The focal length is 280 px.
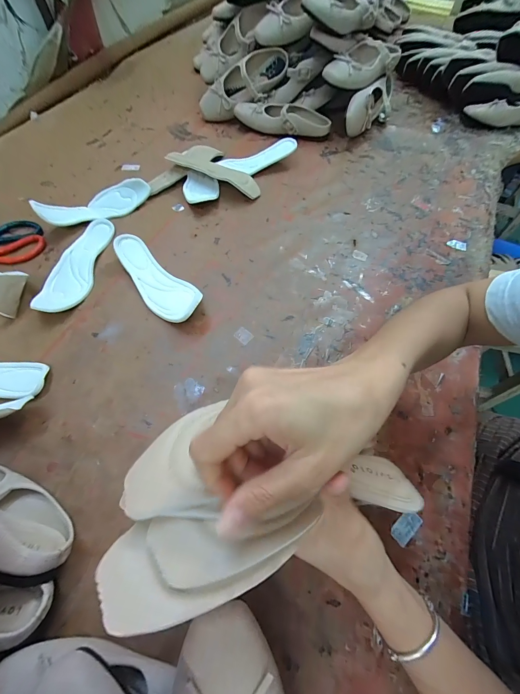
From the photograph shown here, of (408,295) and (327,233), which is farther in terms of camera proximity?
(327,233)

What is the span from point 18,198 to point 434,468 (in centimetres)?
92.0

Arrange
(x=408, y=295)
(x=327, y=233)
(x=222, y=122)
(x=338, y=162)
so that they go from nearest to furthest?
(x=408, y=295)
(x=327, y=233)
(x=338, y=162)
(x=222, y=122)

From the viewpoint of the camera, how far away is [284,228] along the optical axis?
21.92 inches

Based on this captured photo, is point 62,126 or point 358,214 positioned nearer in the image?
point 358,214

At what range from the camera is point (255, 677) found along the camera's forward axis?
0.20 meters

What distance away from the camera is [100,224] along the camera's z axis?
1.808 feet

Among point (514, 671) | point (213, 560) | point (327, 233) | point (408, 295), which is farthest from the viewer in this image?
point (327, 233)

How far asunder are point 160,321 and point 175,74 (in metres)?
0.97

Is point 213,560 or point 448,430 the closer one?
point 213,560

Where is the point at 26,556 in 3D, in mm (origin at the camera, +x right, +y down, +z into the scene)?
(-214, 191, 256)

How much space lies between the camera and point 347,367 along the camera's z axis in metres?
0.19

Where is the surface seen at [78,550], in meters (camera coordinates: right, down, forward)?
(-0.195, 0.219, 0.301)

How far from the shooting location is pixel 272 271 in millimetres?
504

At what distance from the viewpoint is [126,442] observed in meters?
0.36

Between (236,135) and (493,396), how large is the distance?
114.9cm

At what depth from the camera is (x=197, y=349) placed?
0.42 m

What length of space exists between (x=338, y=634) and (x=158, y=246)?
1.961 ft

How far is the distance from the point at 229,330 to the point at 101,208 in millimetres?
419

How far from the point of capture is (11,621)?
0.25 meters

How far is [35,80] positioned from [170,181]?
0.54m

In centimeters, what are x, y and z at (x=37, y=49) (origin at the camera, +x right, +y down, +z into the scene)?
(-56.9, -76.0, 71.6)

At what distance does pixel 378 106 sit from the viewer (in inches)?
28.94
